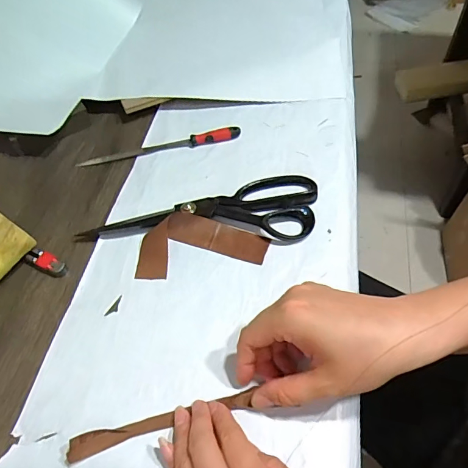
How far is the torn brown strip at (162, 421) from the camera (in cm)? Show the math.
Opposite edges: (66, 452), (253, 393)
True size across the line of sight ≈ 14.7 cm
Apparent size = √((253 - 66)² + (452 - 393)²) = 196 px
Focal length ≈ 410 px
Depth = focal length × true size / apparent size = 410 × 14.7 / 196 = 30.8 cm
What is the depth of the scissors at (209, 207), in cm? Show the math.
Opposite edges: (75, 234), (309, 234)
True size across the line of sight ≈ 24.5 cm
Apparent size = 309 - 75 = 234 px
Depth = focal length × true size / apparent size = 410 × 24.5 / 234 = 42.9 cm
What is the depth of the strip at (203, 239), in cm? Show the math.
Opposite edges: (137, 261), (270, 241)
True size across the line of sight ≈ 13.1 cm
Apparent size = √((270 - 137)² + (261 - 241)²) = 134 px
Depth = focal length × true size / apparent size = 410 × 13.1 / 134 = 40.1 cm
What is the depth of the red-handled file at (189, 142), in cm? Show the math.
Opposite edges: (79, 166), (240, 129)
True size across the line of sight ≈ 19.7 cm
Apparent size = √((240 - 79)² + (166 - 129)²) = 165 px
Depth = focal length × true size / apparent size = 410 × 19.7 / 165 = 49.0 cm
